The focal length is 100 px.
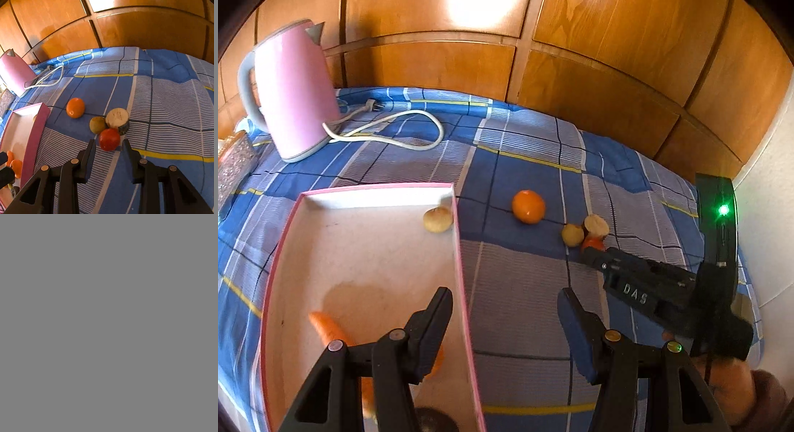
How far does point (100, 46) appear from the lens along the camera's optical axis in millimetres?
331

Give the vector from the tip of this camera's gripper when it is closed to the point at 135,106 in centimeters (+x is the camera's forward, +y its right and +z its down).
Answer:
(4.0, 4.4, -4.7)

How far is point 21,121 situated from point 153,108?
0.348 meters

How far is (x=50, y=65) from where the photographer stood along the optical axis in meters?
0.428

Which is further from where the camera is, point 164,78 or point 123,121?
point 164,78

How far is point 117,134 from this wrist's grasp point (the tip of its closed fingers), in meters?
0.016

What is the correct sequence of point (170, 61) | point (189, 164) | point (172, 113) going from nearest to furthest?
point (189, 164), point (172, 113), point (170, 61)

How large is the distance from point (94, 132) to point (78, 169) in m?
0.079

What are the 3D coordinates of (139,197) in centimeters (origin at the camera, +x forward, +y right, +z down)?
(7.9, 3.8, 10.6)

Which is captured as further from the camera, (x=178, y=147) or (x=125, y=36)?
(x=125, y=36)

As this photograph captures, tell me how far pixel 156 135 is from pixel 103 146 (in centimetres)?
7.5

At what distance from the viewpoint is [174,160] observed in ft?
0.311

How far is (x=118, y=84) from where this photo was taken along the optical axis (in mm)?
209

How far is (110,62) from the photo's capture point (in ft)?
0.818

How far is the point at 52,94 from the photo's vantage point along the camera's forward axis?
0.841ft

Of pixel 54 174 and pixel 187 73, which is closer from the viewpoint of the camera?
pixel 54 174

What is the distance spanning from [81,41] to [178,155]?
0.435 meters

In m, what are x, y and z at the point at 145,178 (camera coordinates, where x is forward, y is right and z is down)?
(0.053, 0.026, 0.048)

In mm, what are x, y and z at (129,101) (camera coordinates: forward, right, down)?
(175, 40, -10)

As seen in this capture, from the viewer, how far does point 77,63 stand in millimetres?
325

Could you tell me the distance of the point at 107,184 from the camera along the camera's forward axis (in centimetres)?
10.0

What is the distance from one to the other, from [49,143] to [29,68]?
40.9 cm

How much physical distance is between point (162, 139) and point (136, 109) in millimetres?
66

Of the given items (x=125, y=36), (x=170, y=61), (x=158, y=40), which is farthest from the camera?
(x=125, y=36)

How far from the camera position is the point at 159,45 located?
0.256 meters

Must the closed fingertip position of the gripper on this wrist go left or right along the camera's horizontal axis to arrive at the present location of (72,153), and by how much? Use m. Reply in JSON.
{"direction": "left", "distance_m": 0.058}

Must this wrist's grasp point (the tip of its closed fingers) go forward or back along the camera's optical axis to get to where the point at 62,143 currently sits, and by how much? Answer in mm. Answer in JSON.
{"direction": "forward", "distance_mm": 28}
